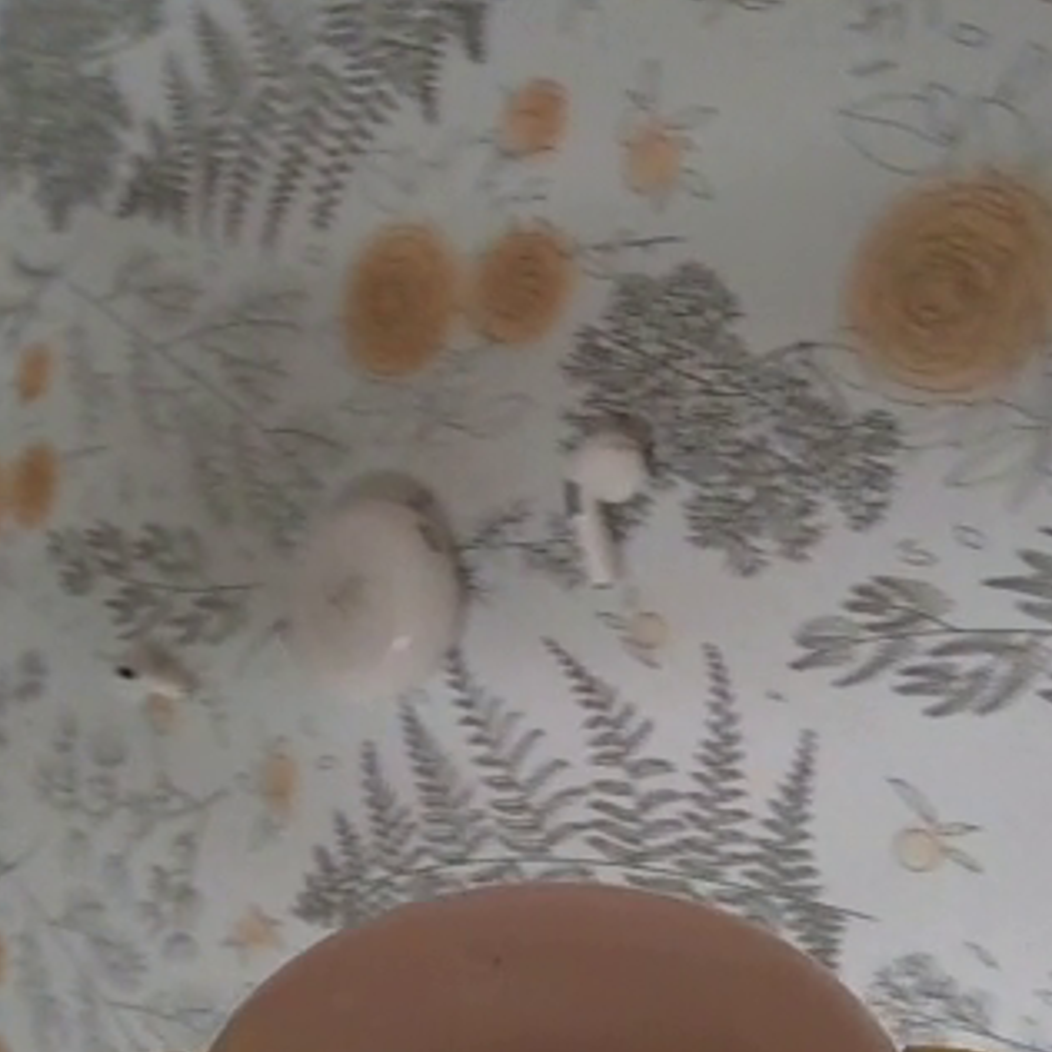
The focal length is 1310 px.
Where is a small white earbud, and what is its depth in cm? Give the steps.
Pixel: (604, 477)
Endpoints: (607, 431), (607, 584)
Size in pixels = 584 - 431 = 153 px
Real size ≈ 3.3 cm
Distance from the camera = focal length × real size / size in pixels = 1310 × 3.3 / 153 = 28.3 cm
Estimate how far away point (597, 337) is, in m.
0.292
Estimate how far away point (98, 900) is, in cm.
40.7
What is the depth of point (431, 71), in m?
0.330
